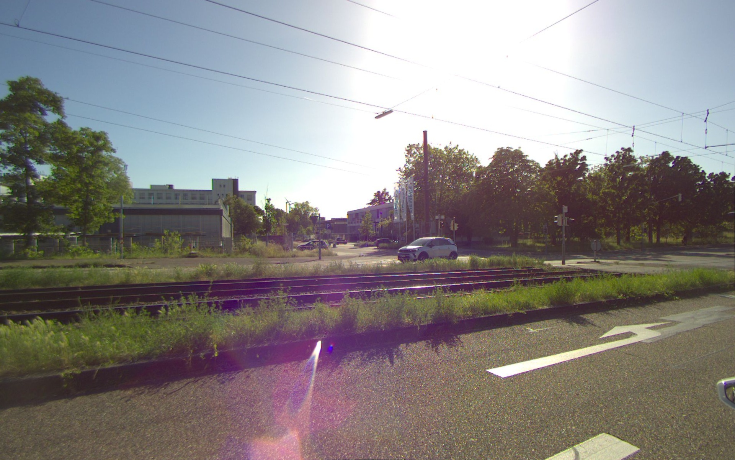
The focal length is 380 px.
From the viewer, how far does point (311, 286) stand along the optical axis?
10.6 meters

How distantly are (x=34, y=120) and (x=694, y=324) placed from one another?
28.4 m

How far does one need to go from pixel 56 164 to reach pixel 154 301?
74.2 ft

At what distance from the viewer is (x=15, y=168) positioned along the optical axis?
2215cm

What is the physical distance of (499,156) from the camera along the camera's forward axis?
47527 millimetres

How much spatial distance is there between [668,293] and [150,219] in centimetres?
4556

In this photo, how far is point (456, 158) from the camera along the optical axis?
6276 centimetres

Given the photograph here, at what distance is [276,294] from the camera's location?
8.43m

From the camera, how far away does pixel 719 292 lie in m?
10.2

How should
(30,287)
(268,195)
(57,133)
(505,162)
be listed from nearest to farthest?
(30,287), (57,133), (268,195), (505,162)

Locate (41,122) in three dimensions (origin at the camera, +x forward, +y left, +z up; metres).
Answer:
(22.33, 19.46, 6.26)

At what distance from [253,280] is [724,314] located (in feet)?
36.1

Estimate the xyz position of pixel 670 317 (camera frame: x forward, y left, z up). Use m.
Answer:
(6.90, -5.50, -1.49)

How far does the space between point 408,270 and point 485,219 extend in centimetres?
3539

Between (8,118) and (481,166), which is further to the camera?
(481,166)

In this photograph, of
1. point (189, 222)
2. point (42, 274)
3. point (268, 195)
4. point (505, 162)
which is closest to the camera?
point (42, 274)

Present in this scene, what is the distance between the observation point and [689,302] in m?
8.64

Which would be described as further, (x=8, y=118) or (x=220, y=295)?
(x=8, y=118)

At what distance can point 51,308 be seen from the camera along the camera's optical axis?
6994 mm

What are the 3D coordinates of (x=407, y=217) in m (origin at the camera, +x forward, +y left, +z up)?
(63.64, -6.32, 2.51)

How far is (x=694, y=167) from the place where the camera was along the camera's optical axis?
215 ft

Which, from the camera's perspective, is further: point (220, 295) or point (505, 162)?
point (505, 162)

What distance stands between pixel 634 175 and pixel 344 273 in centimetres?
5341
